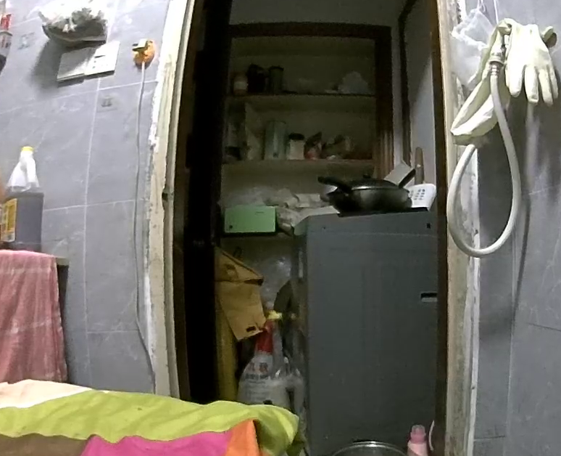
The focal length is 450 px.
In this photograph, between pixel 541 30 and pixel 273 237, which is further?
pixel 273 237

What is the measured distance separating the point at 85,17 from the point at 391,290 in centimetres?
118.5

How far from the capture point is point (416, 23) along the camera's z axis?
1.945 meters

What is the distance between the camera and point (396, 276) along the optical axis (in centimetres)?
133.5

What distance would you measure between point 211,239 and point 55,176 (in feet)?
2.730

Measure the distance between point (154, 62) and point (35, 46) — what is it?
39.9cm

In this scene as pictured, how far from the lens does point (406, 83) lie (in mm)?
2141

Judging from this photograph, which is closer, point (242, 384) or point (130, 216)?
point (130, 216)

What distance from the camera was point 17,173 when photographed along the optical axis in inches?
34.91

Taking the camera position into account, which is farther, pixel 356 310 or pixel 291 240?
pixel 291 240

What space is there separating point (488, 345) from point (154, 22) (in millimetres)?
1165

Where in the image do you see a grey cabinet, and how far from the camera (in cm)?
[372, 323], 131.4 cm

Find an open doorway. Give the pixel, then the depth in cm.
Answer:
[314,141], 232.3 cm

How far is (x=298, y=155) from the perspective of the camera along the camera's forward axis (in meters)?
2.319

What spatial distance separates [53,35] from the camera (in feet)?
3.246

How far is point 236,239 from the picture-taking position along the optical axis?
85.51 inches

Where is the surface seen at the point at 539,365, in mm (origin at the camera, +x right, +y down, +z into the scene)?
(539, 271, 786)

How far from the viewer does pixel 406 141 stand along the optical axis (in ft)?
6.921

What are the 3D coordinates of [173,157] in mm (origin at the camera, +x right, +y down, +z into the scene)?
(-260, -177, 1056)
